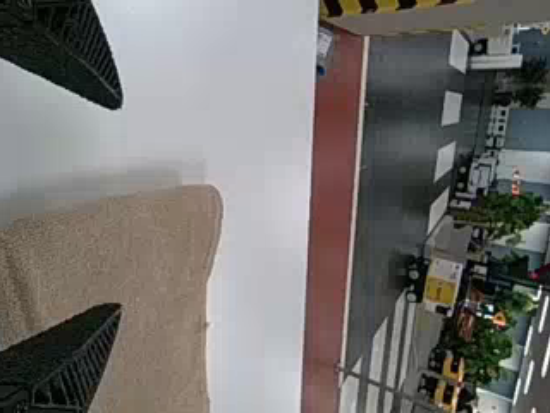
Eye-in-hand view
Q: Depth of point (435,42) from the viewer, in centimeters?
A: 484.0 cm
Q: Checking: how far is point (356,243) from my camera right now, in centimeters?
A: 344.9 cm
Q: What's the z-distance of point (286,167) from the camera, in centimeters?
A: 49.2 cm
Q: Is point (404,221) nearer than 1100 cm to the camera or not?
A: Yes
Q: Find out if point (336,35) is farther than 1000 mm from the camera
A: Yes
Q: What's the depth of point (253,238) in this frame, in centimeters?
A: 45.9 cm
